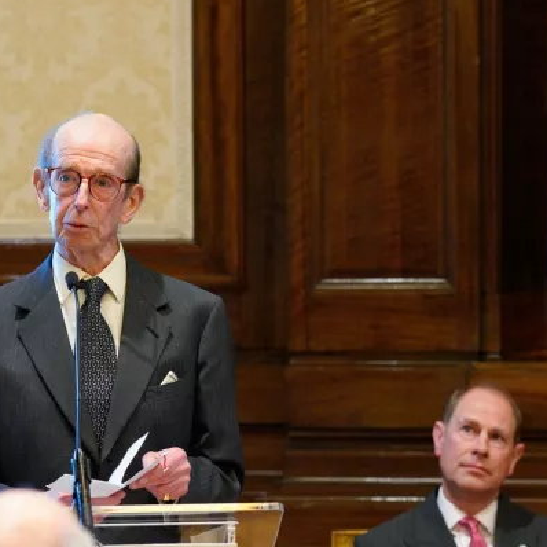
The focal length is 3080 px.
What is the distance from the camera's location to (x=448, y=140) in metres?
8.45

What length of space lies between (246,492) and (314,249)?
0.71 m

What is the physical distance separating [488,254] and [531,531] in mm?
1331

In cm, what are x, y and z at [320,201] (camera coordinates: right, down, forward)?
(13, -20, 850)

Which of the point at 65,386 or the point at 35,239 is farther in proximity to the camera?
the point at 35,239

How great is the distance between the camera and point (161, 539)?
214 inches

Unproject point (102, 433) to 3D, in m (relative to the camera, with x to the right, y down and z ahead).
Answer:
(-0.33, 0.31, 5.99)

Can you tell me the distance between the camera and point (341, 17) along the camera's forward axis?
8463 mm

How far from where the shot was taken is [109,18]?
877cm

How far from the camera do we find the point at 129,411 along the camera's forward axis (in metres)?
5.99

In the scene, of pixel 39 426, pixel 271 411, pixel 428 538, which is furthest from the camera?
pixel 271 411

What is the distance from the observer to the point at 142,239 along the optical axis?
8742 millimetres

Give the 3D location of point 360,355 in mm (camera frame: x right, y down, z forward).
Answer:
(241, 226, 8489)

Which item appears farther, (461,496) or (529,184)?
(529,184)

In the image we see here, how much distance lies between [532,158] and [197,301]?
264 cm

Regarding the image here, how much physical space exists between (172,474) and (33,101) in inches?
140

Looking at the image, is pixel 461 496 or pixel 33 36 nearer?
pixel 461 496

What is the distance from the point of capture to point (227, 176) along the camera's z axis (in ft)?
28.7

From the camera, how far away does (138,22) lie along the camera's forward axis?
877 cm

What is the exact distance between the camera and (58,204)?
238 inches

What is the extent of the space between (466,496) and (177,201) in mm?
1688

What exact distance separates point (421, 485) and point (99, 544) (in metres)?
3.46

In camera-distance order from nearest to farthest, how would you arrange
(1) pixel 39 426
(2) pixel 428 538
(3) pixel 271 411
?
(1) pixel 39 426 < (2) pixel 428 538 < (3) pixel 271 411
